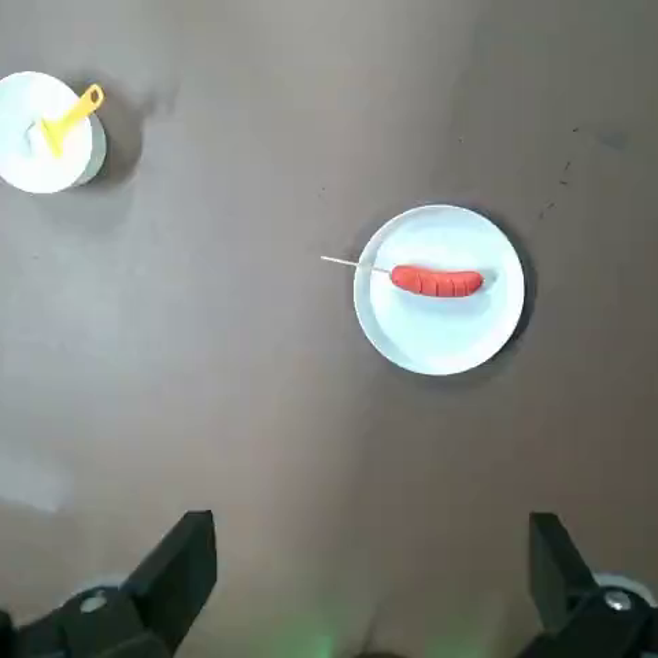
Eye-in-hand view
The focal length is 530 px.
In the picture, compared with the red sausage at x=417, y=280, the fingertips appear lower.
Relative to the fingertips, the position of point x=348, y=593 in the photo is lower.
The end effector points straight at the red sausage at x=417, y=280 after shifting 2.0 cm to the right and 6.1 cm up.
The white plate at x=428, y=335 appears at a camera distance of 59.7 cm.
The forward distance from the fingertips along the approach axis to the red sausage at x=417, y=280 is 41.4 cm.
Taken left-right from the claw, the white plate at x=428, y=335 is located 3.3 cm to the right.
